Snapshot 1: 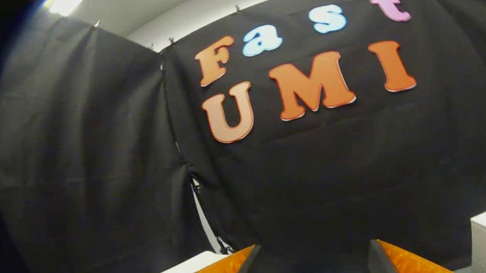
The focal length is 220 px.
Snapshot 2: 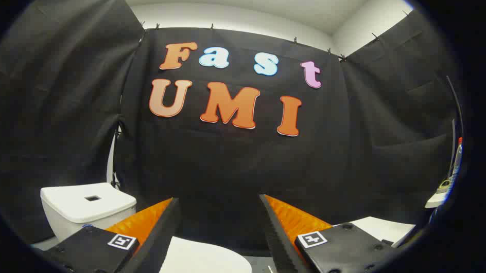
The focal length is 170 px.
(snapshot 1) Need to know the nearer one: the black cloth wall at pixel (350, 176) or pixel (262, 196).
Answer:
The black cloth wall at pixel (350, 176)
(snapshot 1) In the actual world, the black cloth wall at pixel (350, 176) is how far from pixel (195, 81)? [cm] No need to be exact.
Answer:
120 cm
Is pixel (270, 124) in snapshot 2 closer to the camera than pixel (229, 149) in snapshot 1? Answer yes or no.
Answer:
Yes
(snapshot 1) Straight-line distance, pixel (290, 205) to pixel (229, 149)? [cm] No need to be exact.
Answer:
52 cm
